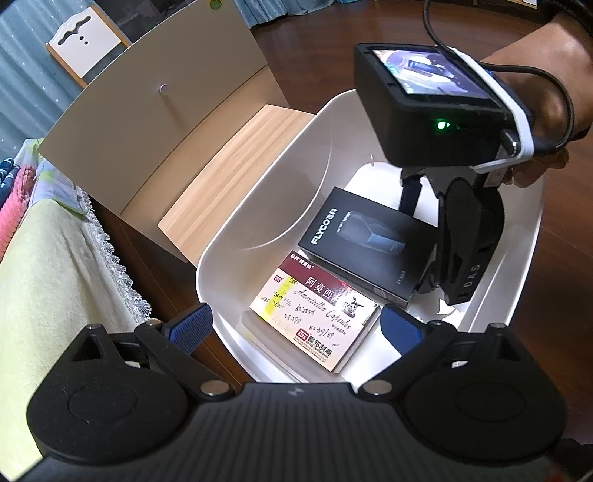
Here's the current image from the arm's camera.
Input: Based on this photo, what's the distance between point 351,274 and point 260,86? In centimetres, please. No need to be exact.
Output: about 42cm
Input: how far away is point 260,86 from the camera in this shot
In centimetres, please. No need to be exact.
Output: about 47cm
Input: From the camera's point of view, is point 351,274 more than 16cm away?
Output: yes
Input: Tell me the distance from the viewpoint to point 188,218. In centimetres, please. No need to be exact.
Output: about 43cm
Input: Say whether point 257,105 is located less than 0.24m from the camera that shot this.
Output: no
